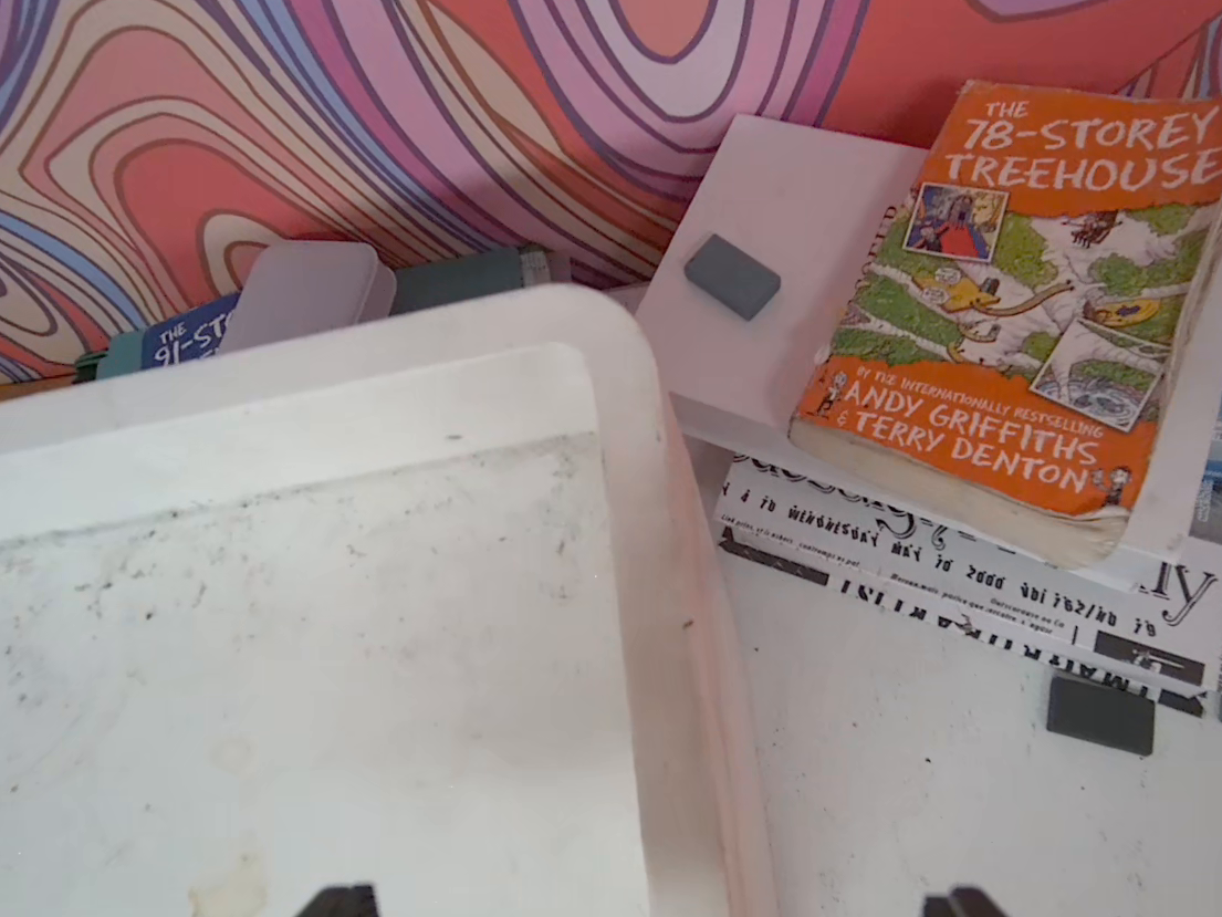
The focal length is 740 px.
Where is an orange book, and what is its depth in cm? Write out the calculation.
Pixel: (998, 374)
Opposite edges: (942, 512), (1120, 97)
Span in the image = √((1120 − 942)² + (512 − 97)²) = 452 px
Physical span ≈ 20.2 cm
Depth = focal length × physical span ÷ span in the image = 740 × 20.2 ÷ 452 = 33.1 cm
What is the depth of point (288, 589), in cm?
19.4
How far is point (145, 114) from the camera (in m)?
0.409
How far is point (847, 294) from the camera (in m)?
0.367
